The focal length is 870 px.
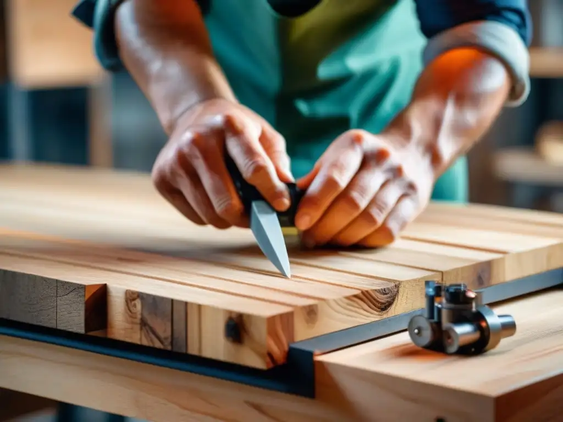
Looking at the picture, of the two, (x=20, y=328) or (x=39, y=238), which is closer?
(x=20, y=328)

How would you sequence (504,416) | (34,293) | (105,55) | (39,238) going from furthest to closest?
(105,55)
(39,238)
(34,293)
(504,416)

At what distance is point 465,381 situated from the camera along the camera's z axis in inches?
24.4

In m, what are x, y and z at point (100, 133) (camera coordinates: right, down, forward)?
(-0.64, -0.27, 3.05)

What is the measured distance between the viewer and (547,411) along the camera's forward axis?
65 cm

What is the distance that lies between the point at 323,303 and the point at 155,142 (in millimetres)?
2651

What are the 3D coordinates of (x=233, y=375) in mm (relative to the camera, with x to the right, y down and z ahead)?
(-39, 134, 708)

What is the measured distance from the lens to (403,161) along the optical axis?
0.99m

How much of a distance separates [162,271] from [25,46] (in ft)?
6.99

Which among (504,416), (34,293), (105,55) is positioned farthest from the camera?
(105,55)

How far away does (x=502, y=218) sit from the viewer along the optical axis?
46.6 inches

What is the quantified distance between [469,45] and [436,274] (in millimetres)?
447

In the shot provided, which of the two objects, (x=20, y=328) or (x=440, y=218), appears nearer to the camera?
(x=20, y=328)

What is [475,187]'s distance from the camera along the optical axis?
304cm

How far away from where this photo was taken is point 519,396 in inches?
24.0

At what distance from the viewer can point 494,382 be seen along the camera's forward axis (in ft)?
2.02

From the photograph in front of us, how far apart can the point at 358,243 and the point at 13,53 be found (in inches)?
84.4

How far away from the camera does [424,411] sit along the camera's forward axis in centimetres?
62

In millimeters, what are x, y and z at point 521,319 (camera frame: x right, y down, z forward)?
(228, 103, 827)

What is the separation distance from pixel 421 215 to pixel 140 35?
47 cm

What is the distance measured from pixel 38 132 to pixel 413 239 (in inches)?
92.8

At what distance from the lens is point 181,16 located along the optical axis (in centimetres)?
123

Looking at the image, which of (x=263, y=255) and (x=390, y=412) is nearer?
(x=390, y=412)
